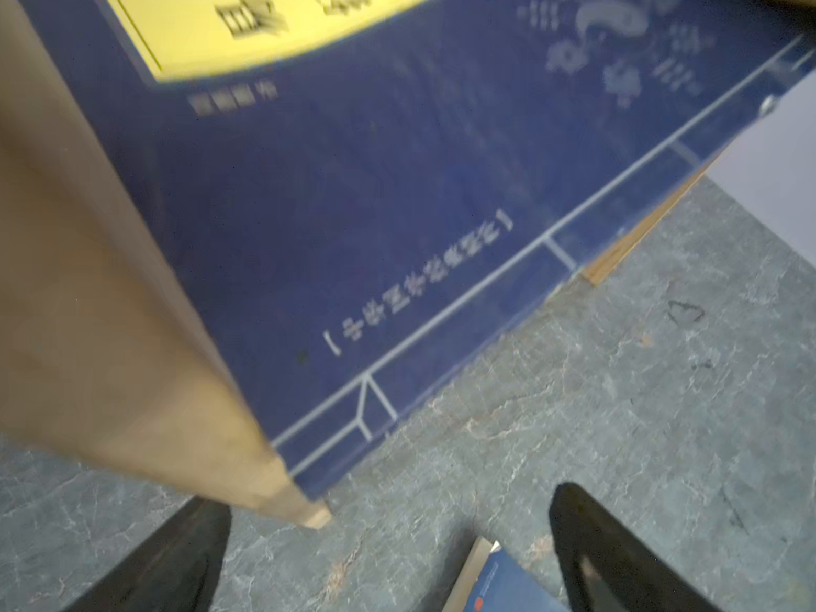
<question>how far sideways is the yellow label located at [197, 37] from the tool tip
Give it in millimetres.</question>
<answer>Left 47 millimetres</answer>
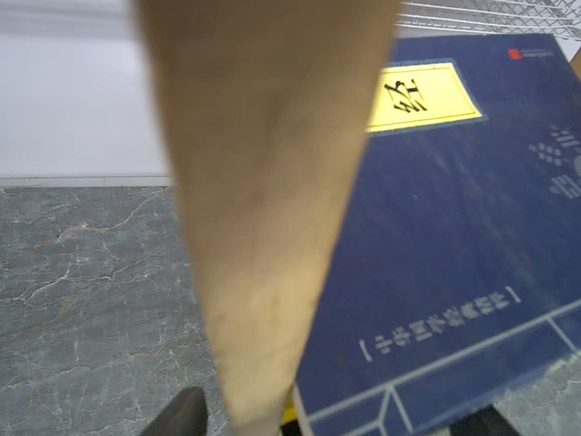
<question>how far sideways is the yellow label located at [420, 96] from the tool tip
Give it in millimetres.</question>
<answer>Right 46 millimetres</answer>
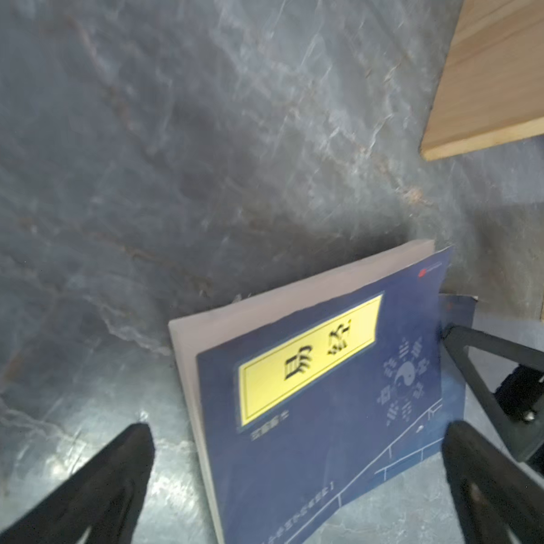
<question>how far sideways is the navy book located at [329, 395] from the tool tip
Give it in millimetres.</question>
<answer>Right 22 millimetres</answer>
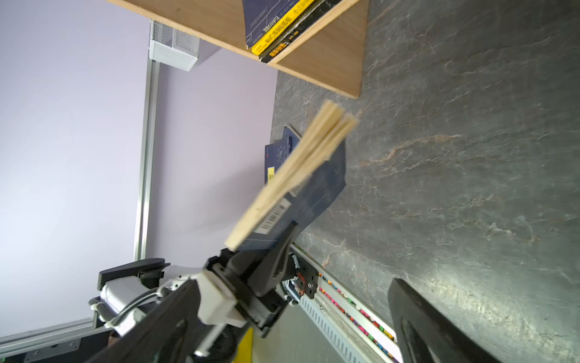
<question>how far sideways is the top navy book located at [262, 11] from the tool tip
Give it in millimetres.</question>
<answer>Left 33 millimetres</answer>
